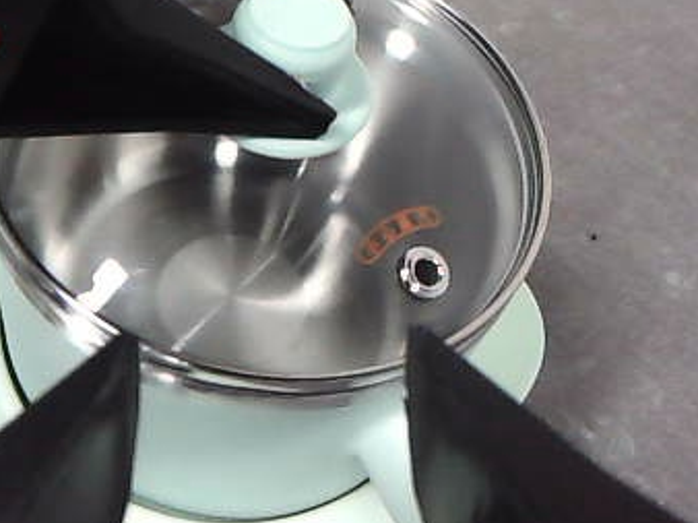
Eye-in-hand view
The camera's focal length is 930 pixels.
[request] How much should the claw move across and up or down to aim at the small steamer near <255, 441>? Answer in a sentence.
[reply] Go 0 cm to the left and 8 cm down.
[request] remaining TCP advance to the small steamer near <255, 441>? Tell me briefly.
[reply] The small steamer near <255, 441>: 8 cm.
